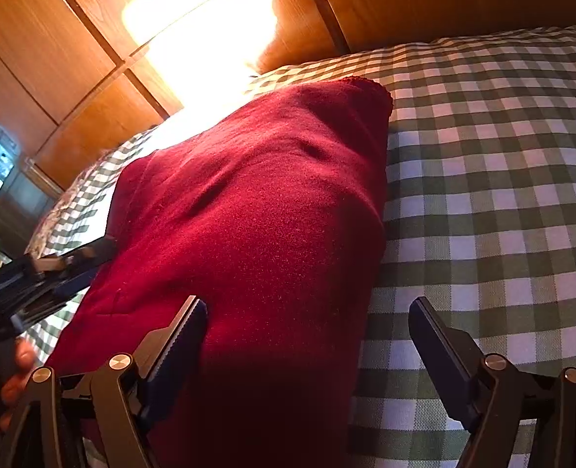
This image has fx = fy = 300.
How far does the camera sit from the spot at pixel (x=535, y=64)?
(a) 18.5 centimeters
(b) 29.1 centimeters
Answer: (a) 18.5 centimeters
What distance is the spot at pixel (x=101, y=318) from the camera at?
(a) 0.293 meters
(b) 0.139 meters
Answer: (b) 0.139 meters
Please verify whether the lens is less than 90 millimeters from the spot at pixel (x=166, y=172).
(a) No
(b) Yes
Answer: (a) No
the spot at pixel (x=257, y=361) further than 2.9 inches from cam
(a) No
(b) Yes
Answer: (b) Yes
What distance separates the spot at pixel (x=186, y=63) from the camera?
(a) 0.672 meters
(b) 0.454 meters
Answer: (b) 0.454 meters
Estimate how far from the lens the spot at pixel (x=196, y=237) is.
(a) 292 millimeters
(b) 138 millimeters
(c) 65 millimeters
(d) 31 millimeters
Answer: (b) 138 millimeters
